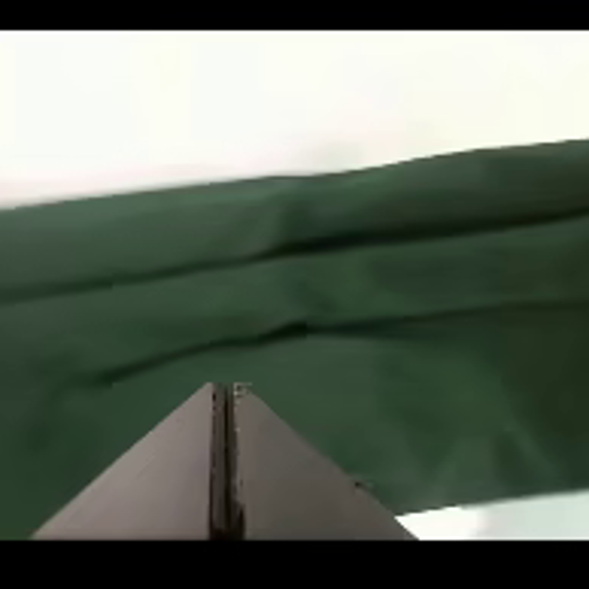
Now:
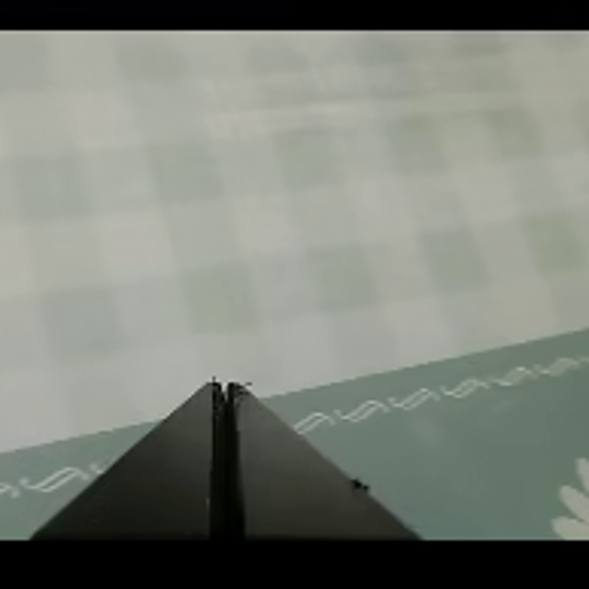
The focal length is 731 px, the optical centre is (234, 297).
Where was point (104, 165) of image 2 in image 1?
out of view
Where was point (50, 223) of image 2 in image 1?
out of view
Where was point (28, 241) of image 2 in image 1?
out of view
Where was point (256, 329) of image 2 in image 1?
out of view
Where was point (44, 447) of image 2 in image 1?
out of view
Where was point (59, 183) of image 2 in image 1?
out of view
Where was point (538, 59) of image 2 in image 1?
out of view
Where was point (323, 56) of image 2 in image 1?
out of view
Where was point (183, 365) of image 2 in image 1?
out of view
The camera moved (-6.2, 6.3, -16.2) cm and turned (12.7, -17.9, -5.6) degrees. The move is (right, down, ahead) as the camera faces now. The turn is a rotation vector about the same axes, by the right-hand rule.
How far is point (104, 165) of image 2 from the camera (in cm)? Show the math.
Match in image 1: out of view, so can't triangulate
Depth by eye ~ 41.4 cm
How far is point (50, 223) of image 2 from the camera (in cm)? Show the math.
Match in image 1: out of view, so can't triangulate
Depth by eye ~ 39.8 cm
